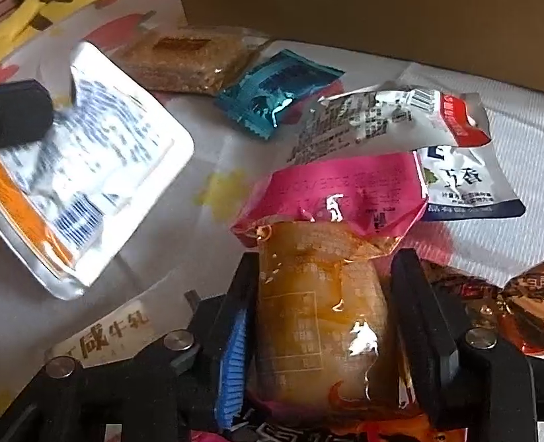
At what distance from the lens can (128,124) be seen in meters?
0.143

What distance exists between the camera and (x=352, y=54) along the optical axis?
0.710ft

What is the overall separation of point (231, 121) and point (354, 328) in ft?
0.446

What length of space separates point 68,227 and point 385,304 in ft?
0.336

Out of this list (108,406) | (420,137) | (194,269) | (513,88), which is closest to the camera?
(108,406)

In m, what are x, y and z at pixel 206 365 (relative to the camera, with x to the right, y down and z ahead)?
(-0.013, 0.029, 0.077)

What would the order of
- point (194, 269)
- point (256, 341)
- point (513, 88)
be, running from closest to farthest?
point (256, 341), point (194, 269), point (513, 88)

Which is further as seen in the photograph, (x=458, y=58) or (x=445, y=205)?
(x=458, y=58)

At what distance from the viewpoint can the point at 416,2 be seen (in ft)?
0.563

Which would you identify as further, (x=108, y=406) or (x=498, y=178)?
(x=498, y=178)

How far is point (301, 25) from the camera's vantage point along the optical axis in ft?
0.732

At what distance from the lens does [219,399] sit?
2.86 inches

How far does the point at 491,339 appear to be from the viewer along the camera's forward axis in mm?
72

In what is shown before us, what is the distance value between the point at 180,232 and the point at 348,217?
7.2 centimetres

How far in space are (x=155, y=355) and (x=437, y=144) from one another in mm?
102

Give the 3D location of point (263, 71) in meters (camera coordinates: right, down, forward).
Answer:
(-0.005, -0.071, 0.187)

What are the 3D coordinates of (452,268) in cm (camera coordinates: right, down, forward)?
(5.8, 1.7, 12.4)

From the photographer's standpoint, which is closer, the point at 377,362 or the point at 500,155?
the point at 377,362

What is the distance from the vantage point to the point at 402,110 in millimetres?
133

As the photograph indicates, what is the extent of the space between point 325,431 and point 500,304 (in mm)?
55

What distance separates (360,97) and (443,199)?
5.0 cm

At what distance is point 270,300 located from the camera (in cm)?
9.4

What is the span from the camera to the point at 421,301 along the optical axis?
0.282 ft
